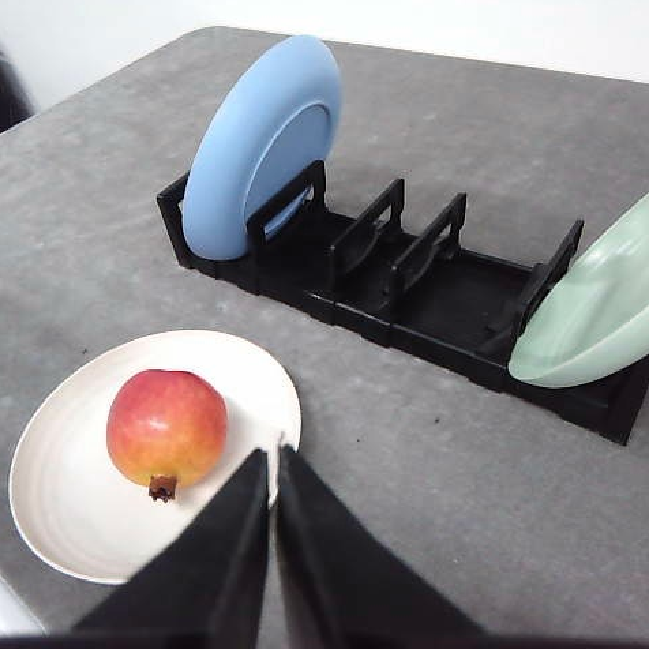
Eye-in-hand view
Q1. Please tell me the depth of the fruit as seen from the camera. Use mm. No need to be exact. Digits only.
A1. 384

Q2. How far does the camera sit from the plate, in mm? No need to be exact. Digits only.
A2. 437

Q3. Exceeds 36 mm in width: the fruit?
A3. Yes

